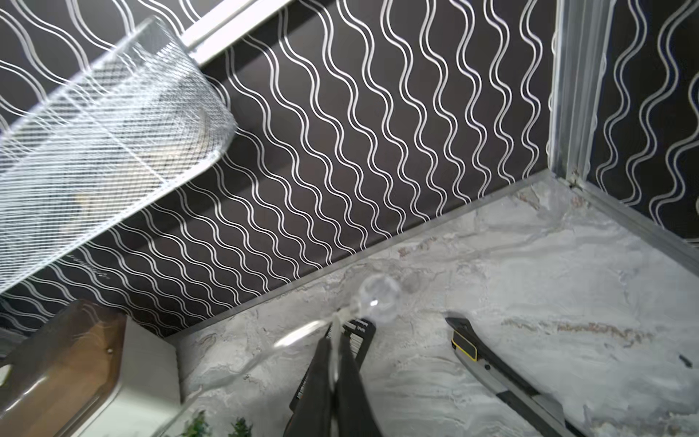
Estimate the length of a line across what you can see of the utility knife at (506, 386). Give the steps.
Physical size ≈ 3.2 cm
Edges: (497, 397), (518, 374)
Apparent size = sqrt((518 - 497)^2 + (397 - 374)^2) = 31 px
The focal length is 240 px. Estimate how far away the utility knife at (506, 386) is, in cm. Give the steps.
Distance = focal length * physical size / apparent size = 240 * 3.2 / 31 = 24.8 cm
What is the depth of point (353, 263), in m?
0.488
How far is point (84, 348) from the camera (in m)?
0.363
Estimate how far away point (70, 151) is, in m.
0.231
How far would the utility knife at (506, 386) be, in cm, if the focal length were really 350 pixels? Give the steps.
Distance = focal length * physical size / apparent size = 350 * 3.2 / 31 = 36.1 cm
